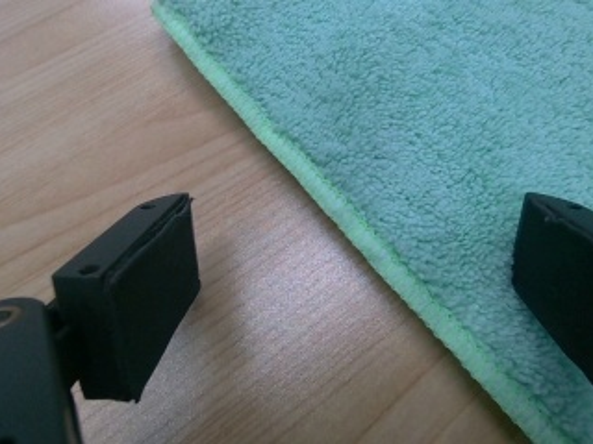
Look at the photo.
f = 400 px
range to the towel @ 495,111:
10.7 cm
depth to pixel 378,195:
10.0 cm
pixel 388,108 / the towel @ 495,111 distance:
3.0 cm
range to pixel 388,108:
10.9 cm
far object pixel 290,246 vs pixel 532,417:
pixel 290,246
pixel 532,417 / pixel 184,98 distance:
12.7 cm
